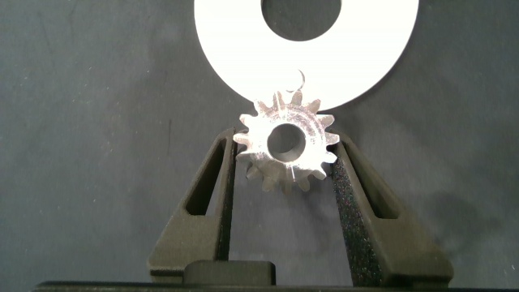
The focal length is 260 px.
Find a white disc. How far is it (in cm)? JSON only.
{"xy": [345, 60], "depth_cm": 17.0}
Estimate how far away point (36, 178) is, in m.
0.202
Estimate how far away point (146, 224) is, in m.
0.192
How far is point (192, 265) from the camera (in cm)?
6.2
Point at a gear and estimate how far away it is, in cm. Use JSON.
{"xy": [285, 165], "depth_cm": 10.3}
